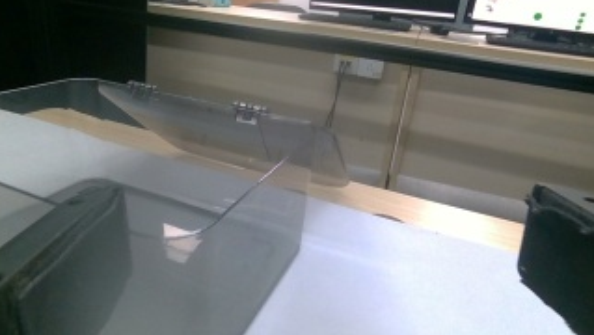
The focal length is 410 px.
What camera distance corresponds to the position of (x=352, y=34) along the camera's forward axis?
135.0 cm

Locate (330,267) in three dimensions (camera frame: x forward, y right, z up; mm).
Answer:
(303, 25, -74)

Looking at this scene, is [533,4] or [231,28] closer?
[231,28]

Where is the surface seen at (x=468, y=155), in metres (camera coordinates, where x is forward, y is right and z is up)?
(1.433, 0.601, 0.043)

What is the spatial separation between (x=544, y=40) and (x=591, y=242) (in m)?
1.690

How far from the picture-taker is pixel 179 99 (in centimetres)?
33.3

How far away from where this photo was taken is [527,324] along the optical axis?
0.876 ft

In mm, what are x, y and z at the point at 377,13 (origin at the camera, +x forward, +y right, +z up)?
(1664, 327, 630)

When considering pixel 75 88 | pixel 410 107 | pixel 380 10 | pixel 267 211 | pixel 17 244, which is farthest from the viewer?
pixel 380 10

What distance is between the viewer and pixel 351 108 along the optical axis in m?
1.477

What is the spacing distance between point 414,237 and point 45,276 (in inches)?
12.80

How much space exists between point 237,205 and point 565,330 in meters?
0.237

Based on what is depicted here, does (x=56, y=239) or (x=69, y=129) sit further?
(x=69, y=129)

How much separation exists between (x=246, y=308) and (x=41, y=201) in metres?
0.119

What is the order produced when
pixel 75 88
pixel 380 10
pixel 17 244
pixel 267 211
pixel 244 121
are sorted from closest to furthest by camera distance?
pixel 17 244, pixel 267 211, pixel 244 121, pixel 75 88, pixel 380 10

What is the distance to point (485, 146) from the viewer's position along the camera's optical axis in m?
1.400

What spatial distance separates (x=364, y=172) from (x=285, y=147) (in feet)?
4.243

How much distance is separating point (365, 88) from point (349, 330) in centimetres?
126.2

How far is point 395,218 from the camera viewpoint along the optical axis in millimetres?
422

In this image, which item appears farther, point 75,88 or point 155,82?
point 155,82

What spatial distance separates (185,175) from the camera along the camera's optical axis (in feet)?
1.181

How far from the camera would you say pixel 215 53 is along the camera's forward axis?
1.571 meters

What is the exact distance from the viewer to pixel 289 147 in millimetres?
308
